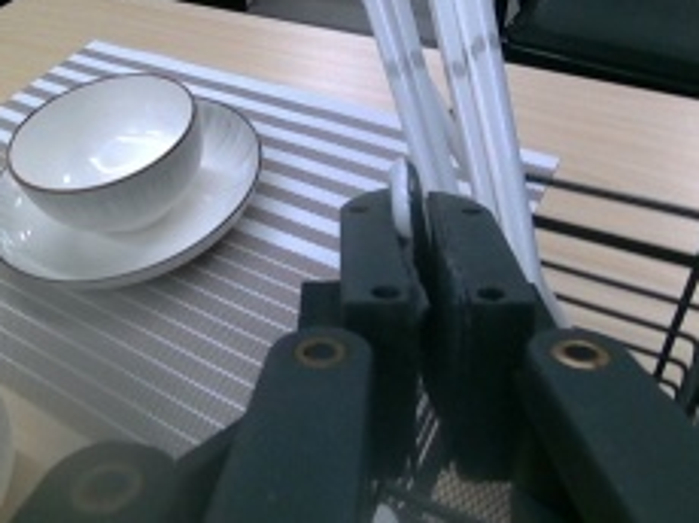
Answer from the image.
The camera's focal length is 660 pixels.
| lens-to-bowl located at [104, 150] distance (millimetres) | 436 |
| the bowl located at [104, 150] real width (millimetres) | 115 |
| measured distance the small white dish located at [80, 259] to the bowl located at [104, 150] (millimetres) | 74 |
